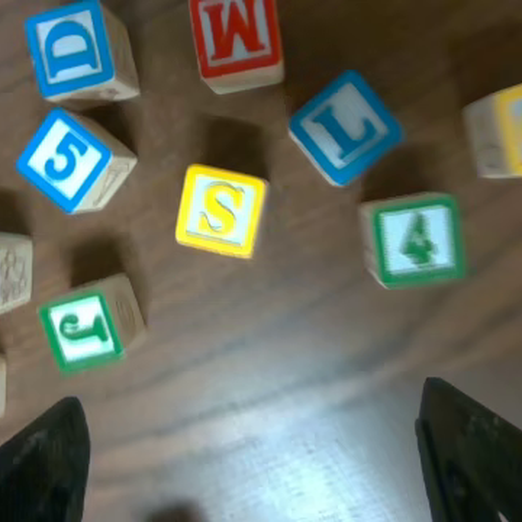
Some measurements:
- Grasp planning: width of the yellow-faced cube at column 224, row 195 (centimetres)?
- 3.0 cm.
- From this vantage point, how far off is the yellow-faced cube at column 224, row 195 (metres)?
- 0.177 m.
